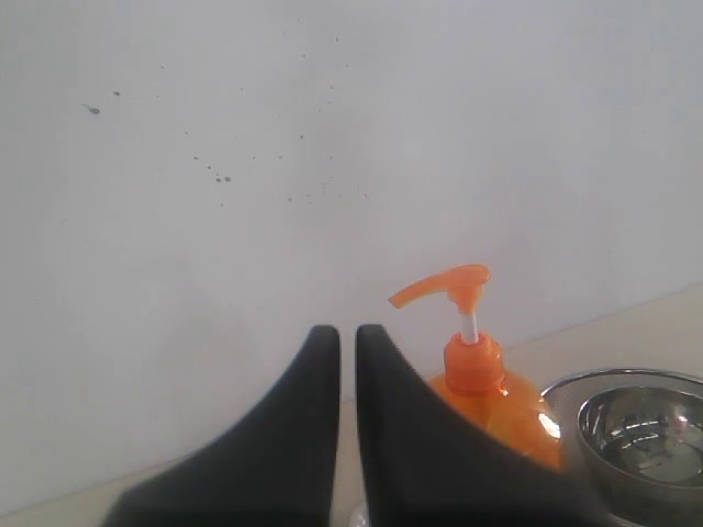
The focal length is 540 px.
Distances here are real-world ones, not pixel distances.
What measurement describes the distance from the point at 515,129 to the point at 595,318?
12.76 inches

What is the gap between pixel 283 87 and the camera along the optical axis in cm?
55.8

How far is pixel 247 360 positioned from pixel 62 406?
19.6cm

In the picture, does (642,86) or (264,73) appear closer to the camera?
(264,73)

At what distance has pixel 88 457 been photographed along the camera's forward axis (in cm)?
60.6

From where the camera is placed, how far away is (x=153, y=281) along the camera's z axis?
22.43 inches

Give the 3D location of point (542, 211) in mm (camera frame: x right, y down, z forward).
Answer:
(252, -36, 709)

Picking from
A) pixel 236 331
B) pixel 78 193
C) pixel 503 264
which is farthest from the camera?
pixel 503 264

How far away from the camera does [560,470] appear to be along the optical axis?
1.133ft

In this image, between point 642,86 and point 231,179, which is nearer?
point 231,179

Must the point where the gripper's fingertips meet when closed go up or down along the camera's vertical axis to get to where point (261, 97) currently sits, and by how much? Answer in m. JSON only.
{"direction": "up", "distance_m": 0.177}

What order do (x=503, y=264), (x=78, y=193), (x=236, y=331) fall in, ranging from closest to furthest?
(x=78, y=193), (x=236, y=331), (x=503, y=264)

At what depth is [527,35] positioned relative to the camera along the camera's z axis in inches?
24.76

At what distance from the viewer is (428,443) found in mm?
70

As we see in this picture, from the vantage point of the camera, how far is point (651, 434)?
554 millimetres

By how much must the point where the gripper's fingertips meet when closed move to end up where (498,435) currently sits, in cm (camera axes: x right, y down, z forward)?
(8.9, 8.8, 21.2)

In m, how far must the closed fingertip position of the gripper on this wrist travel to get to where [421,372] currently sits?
0.63

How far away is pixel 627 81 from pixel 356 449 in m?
0.56

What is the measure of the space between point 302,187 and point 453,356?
0.992 feet

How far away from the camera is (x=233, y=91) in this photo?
0.54 meters

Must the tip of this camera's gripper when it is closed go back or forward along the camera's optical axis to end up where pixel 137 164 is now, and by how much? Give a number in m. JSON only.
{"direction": "forward", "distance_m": 0.414}

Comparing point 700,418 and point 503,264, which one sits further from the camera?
point 503,264

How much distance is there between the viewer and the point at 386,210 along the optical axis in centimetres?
63.5

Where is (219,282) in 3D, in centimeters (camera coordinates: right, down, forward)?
(-14.3, 4.8, 59.4)

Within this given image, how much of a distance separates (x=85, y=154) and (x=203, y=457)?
1.697 ft

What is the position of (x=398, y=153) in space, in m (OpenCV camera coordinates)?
(0.056, -0.099, 0.620)

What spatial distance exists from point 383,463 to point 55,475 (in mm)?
663
